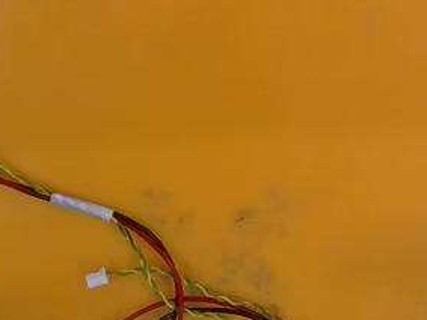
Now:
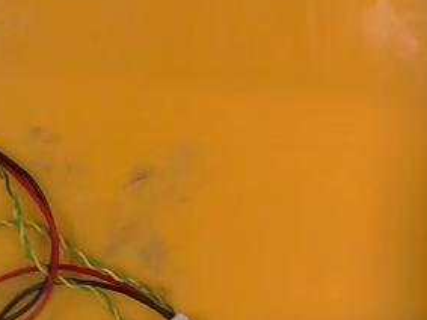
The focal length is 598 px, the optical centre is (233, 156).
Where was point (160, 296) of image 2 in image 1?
[272, 313]
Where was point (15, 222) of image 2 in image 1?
[142, 269]
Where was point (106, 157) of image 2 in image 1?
[210, 205]
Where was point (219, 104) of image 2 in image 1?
[304, 145]
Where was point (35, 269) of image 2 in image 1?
[163, 304]
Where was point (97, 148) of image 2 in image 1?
[202, 198]
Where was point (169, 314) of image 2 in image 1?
out of view
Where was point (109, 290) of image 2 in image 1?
[227, 313]
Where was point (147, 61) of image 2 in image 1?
[235, 118]
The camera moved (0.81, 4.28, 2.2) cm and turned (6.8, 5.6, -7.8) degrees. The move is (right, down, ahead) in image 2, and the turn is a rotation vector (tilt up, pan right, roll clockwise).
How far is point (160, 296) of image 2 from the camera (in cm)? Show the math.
In image 1: (272, 313)
Lens distortion: small
Without the rotation = (272, 313) rotated by (-6.8, -5.6, 7.8) degrees = (186, 392)
Shift in y = 392 − 296 = 96 px
Pixels from centre = 392 − 156 = 236 px
Depth = (focal length × move down − pixels from centre × move ahead) / shift = (598 × 4.28 − 236 × 2.2) / 96 = (2559.44 − 519.2) / 96 = 2040.24 / 96 = 21.3 cm
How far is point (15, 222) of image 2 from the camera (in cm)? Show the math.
In image 1: (142, 269)
Lens distortion: small
Without the rotation = (142, 269) rotated by (-6.8, -5.6, 7.8) degrees = (57, 329)
Shift in y = 329 − 222 = 107 px
Pixels from centre = 329 − 156 = 173 px
Depth = (focal length × move down − pixels from centre × move ahead) / shift = (598 × 4.28 − 173 × 2.2) / 107 = (2559.44 − 380.6) / 107 = 2178.84 / 107 = 20.4 cm
